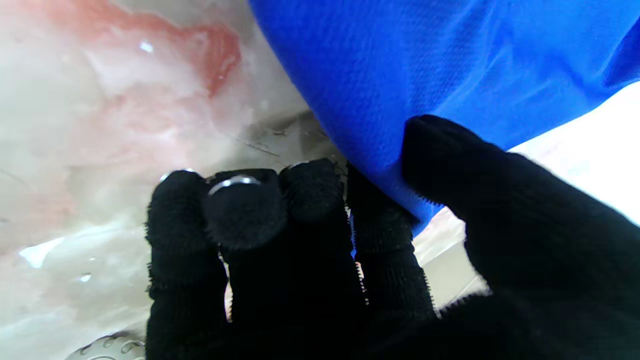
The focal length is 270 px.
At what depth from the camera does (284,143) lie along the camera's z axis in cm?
13.6

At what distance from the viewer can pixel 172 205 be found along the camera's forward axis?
8.0 cm

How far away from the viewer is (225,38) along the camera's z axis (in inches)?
3.72

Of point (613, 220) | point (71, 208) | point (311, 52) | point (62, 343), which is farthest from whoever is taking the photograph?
point (62, 343)

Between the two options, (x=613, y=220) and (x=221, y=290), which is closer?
(x=613, y=220)

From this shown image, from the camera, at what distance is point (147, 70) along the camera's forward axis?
88 millimetres

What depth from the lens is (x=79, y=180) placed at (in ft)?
0.32

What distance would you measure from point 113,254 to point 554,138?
0.46 meters

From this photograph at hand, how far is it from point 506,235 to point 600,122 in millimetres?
533

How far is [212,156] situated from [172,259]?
0.05 meters

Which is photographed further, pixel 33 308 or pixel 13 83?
pixel 33 308

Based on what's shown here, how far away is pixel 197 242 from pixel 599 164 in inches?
30.61

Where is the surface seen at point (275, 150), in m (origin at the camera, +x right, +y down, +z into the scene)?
(-0.022, -0.015, 0.135)

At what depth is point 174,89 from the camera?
3.76 inches

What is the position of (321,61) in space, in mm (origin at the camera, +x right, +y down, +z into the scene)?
(0, -31, 72)

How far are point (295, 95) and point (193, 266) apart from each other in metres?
0.08

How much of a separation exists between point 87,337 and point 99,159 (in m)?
0.12

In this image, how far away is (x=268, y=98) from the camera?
116mm

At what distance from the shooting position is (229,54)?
9.8cm

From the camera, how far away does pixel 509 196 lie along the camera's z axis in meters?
0.06

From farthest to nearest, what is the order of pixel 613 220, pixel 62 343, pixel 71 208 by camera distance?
pixel 62 343, pixel 71 208, pixel 613 220

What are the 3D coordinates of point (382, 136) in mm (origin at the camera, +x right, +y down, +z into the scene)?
(19, -13, 83)
